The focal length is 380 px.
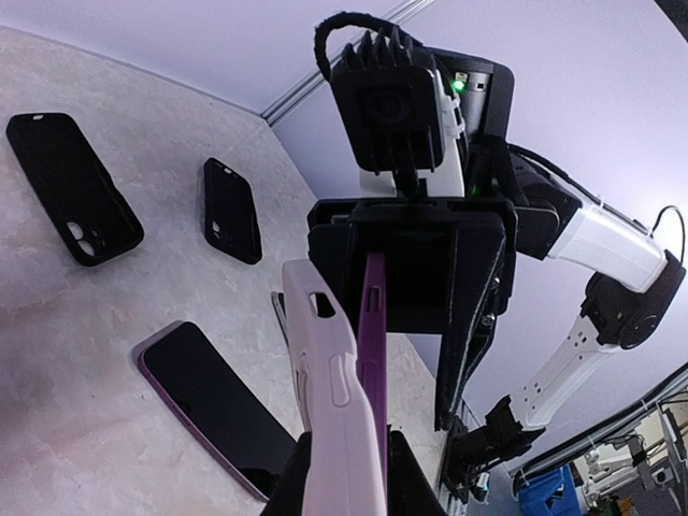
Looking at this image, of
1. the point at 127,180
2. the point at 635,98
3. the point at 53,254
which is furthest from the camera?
the point at 635,98

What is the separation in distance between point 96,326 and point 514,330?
735mm

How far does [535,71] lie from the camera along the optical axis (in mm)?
653

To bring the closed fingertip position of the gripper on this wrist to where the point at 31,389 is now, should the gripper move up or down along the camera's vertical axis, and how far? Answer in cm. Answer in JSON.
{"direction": "down", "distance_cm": 2.2}

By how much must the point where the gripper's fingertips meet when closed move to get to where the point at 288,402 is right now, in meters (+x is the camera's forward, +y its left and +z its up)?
(0.240, 0.054, -0.083)

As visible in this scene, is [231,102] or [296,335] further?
[231,102]

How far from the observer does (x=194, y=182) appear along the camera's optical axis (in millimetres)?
413

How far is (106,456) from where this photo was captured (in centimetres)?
16.9

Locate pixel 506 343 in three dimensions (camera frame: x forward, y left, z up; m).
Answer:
(0.734, -0.338, -0.177)

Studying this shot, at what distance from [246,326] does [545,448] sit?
761 mm

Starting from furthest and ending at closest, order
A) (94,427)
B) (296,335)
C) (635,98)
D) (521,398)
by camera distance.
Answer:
(635,98)
(521,398)
(94,427)
(296,335)

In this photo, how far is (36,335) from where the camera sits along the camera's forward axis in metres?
0.171

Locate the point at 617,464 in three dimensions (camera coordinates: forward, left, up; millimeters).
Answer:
(967, -970, -734)

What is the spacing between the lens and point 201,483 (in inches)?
8.26

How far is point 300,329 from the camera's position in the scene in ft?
0.351

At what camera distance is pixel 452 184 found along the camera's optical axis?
0.171 m

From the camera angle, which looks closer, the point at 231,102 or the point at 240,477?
the point at 240,477

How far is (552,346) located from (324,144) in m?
0.660

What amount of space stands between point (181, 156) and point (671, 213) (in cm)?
89.0

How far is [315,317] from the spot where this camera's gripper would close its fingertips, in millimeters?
37

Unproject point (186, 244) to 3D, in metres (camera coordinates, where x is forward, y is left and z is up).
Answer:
(0.345, 0.153, 0.014)

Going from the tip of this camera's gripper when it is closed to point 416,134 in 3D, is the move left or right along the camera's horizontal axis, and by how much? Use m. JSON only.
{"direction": "right", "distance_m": 0.024}

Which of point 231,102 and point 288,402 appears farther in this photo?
point 231,102

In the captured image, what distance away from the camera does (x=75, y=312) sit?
20.5 cm

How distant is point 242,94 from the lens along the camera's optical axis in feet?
2.331

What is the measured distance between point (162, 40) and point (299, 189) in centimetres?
36.2

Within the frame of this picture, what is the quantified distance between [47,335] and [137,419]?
0.253 ft
